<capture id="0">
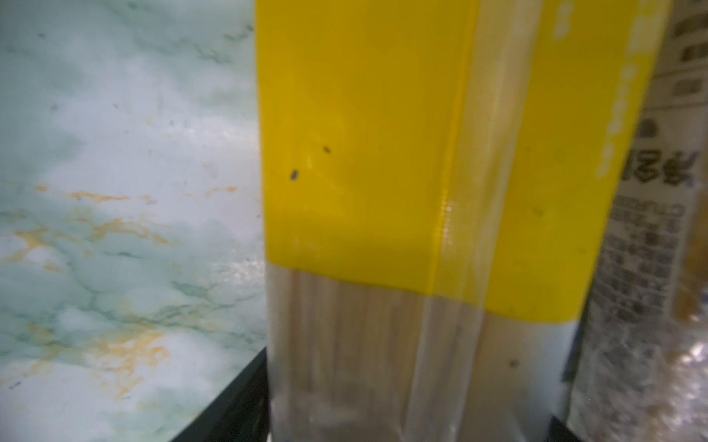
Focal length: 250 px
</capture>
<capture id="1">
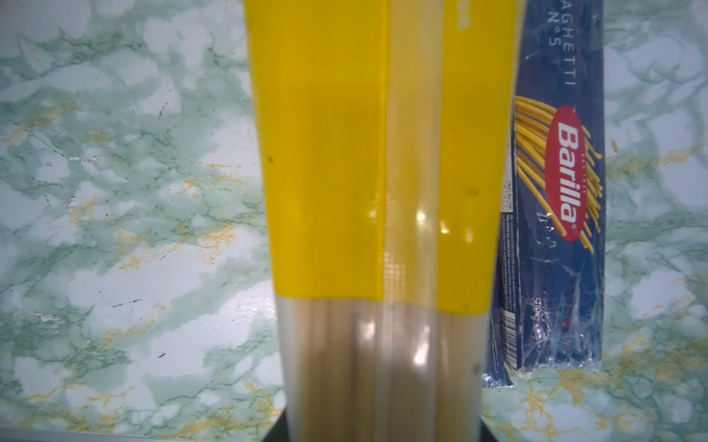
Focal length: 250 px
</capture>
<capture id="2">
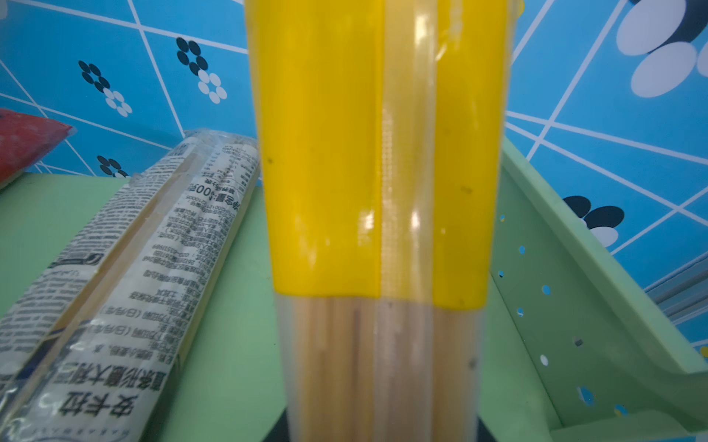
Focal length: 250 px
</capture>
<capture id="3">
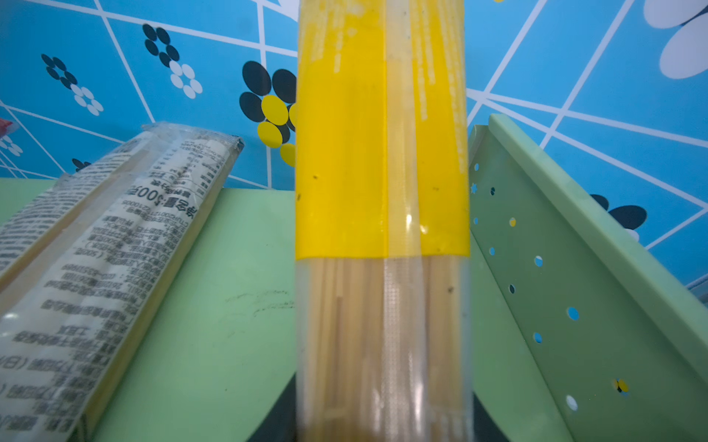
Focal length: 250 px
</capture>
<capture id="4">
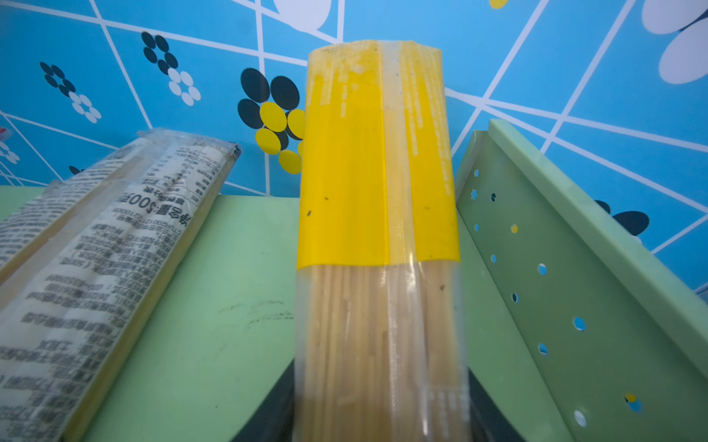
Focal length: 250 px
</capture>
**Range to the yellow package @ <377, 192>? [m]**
0.084 meters.

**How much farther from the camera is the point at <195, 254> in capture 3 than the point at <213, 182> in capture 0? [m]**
0.082 meters.

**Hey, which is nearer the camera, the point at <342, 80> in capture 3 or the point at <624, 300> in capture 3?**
The point at <342, 80> in capture 3.

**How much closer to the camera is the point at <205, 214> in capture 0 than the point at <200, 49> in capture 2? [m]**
0.213 meters.

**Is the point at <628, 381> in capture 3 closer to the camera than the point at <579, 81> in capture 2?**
Yes.

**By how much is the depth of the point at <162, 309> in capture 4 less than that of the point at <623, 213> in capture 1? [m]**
0.072 meters.

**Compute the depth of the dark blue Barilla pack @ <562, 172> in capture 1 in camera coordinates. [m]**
0.162 meters.

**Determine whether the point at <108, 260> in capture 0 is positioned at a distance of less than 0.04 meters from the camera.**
No.

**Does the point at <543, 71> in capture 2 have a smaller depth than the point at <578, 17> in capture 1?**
No.

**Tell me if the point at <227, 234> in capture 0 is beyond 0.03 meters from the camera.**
Yes.

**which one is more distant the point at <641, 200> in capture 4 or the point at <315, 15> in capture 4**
The point at <641, 200> in capture 4.

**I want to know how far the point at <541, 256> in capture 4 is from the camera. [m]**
0.142 meters.

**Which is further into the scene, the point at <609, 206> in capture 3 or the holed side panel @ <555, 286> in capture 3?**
The point at <609, 206> in capture 3.

